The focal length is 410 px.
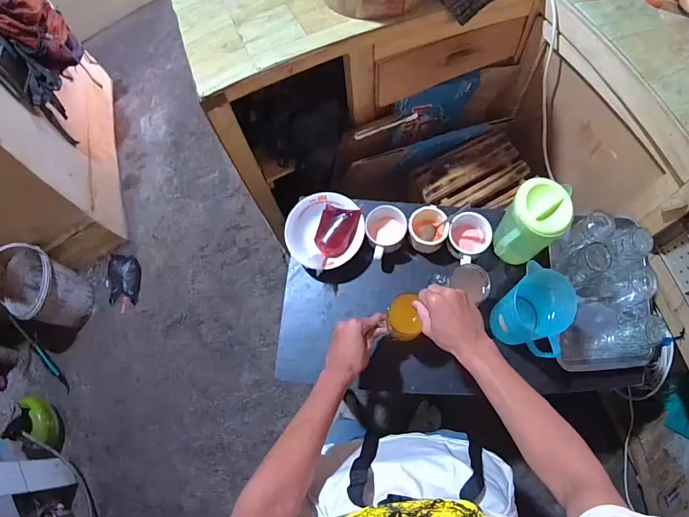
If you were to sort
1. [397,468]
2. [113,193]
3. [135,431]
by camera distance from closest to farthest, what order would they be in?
[397,468] → [135,431] → [113,193]

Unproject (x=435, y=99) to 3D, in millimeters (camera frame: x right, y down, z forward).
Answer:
(224, -393, 942)

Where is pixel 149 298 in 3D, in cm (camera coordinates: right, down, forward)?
(-82.6, 18.3, 159.0)

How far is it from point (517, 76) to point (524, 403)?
0.88 m

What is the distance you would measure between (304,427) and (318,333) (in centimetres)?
32.4

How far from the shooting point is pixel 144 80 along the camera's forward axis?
1.95 metres

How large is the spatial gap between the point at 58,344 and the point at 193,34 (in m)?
1.48

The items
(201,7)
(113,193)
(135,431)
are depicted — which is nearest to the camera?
(201,7)

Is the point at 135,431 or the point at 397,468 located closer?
the point at 397,468

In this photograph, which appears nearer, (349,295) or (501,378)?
(501,378)

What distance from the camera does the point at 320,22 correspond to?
26.46 inches

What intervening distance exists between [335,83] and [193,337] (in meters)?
1.17

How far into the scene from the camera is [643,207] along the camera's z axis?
0.75 metres

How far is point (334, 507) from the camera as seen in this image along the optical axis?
443mm

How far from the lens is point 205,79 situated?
650 millimetres

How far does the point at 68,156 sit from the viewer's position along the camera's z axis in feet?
4.46

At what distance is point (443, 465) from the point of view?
0.48 m

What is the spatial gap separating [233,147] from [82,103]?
1.38 meters

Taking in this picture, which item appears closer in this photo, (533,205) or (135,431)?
(533,205)

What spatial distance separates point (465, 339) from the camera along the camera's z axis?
1.796 feet

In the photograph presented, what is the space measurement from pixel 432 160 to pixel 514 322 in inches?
19.59

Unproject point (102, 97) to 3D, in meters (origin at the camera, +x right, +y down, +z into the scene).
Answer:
(-1.342, -0.836, 1.822)

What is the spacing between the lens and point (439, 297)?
1.850 ft
